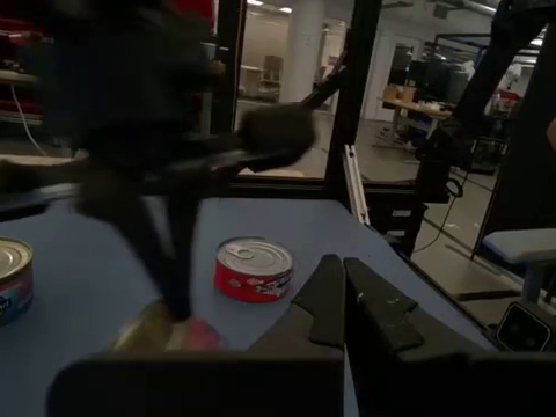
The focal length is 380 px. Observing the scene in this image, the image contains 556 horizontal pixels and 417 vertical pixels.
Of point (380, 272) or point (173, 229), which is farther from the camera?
point (380, 272)

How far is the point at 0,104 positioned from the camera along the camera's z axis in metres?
3.069

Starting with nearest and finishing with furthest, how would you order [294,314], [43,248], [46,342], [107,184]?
[294,314] < [107,184] < [46,342] < [43,248]

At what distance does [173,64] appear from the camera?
0.543 feet

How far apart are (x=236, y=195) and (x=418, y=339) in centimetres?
60.4

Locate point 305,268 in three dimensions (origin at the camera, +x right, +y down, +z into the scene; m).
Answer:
(0.034, 0.073, 0.457)

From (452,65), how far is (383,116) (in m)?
1.089

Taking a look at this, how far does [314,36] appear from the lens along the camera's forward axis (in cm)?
472.0

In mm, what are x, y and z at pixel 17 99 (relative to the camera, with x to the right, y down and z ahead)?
(-1967, -833, 3044)

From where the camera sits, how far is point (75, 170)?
0.198 metres

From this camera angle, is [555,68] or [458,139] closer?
[458,139]

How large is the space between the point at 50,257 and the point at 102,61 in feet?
1.073

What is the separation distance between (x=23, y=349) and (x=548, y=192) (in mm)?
2384

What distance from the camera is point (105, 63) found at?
155 millimetres

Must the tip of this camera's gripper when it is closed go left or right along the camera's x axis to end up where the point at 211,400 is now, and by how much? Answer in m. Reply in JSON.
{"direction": "left", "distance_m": 0.027}

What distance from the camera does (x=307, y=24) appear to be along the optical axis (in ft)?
15.386

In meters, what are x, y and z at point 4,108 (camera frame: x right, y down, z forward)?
(-2.096, -0.770, 3.088)

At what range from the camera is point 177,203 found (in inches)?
7.99

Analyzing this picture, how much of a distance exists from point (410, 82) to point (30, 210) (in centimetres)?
526.1

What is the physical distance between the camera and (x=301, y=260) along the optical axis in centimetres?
47.4

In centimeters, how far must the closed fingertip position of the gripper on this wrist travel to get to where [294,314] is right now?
4.2

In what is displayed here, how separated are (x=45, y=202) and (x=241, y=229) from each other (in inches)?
13.09

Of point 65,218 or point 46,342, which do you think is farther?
point 65,218

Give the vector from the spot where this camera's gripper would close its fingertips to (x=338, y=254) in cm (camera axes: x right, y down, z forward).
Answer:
(6.2, 4.2, 39.2)

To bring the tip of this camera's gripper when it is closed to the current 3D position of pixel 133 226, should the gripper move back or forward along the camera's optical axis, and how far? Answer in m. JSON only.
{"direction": "forward", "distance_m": 0.091}

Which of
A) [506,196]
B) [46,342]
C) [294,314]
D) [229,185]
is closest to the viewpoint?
[294,314]

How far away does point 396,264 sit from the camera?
491mm
